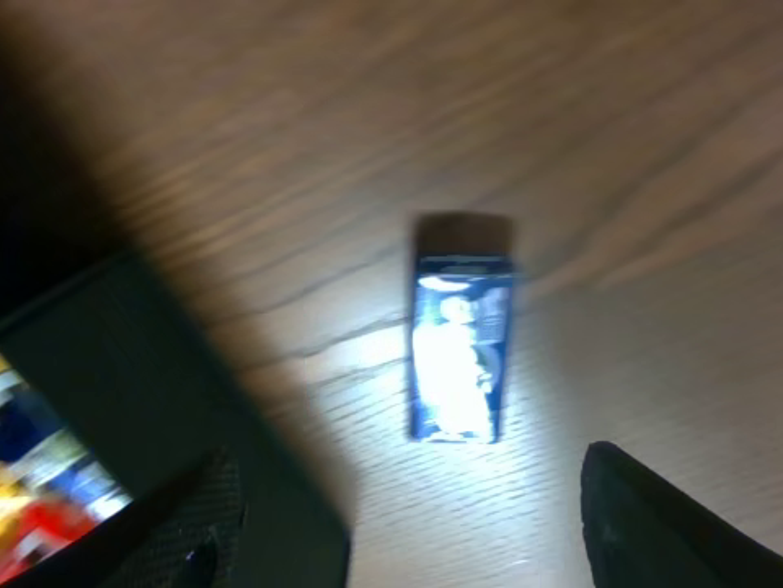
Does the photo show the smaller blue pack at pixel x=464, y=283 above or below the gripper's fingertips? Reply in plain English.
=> In the photo, the smaller blue pack at pixel x=464, y=283 is above the gripper's fingertips.
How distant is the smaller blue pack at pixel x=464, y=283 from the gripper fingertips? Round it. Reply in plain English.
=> The fingertips are 10 centimeters from the smaller blue pack.
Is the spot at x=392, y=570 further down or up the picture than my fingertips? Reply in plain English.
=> The spot at x=392, y=570 is further down in the picture.
